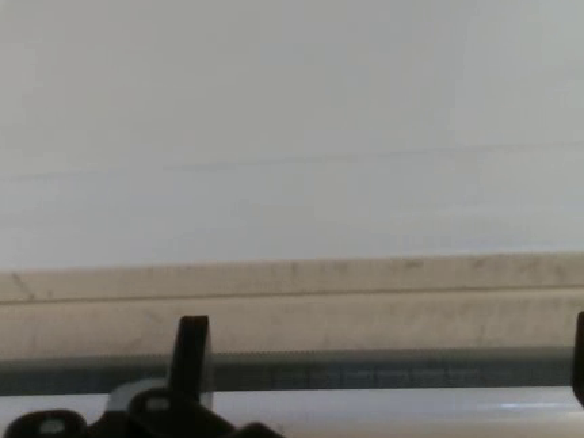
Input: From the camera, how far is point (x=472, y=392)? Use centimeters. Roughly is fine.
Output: Roughly 26 cm.
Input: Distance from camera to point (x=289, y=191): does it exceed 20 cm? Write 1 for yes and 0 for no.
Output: 1
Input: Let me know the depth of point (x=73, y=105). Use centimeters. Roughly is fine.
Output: 35 cm.
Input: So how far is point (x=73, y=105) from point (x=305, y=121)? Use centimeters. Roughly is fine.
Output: 10 cm
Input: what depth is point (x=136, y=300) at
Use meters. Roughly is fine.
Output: Estimated at 0.29 m.
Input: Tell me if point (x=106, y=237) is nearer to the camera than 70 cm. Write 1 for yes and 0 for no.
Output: 1
